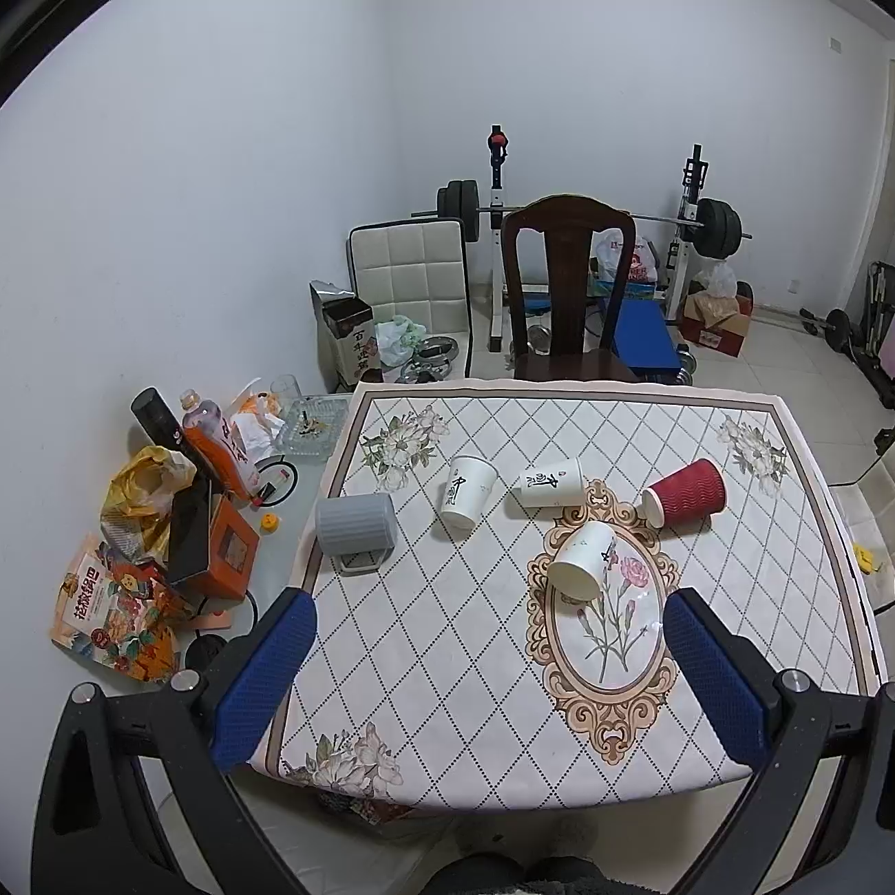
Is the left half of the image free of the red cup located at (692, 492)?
Yes

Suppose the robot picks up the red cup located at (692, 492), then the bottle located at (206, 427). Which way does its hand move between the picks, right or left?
Left

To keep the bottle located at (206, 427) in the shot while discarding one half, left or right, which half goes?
Right

